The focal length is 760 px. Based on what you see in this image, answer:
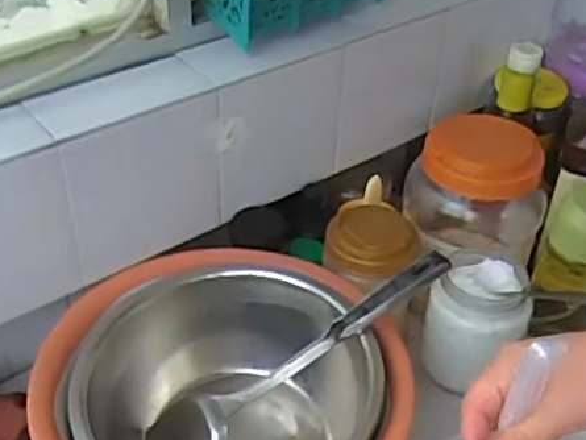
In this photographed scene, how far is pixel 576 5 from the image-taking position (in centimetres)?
92.6

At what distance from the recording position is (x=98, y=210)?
2.129 feet

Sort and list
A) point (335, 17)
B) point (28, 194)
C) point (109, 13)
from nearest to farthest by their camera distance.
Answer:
point (28, 194)
point (109, 13)
point (335, 17)

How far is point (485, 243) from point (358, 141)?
0.753ft

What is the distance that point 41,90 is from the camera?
618 mm

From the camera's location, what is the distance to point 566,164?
749 millimetres

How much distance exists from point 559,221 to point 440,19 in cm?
25.0

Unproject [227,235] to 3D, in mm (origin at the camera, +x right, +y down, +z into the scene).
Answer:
(-65, 15, 746)

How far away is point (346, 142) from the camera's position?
0.782 meters

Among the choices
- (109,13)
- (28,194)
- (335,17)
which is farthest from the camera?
(335,17)

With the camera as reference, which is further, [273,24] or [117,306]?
[273,24]

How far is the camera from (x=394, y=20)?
30.18 inches

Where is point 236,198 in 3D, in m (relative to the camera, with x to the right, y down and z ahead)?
(-0.055, -0.021, 0.737)

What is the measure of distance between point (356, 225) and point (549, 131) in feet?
1.089

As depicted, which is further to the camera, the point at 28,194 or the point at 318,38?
the point at 318,38

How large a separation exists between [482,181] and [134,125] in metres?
0.327

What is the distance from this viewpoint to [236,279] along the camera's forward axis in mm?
678

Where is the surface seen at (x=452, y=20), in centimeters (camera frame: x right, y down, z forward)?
(17.1, -21.4, 82.1)

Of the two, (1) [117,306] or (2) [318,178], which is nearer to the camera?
(1) [117,306]

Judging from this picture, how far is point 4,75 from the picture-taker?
2.001ft

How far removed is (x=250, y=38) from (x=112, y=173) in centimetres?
17.9

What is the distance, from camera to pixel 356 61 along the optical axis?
731mm

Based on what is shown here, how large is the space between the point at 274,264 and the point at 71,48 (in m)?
0.262
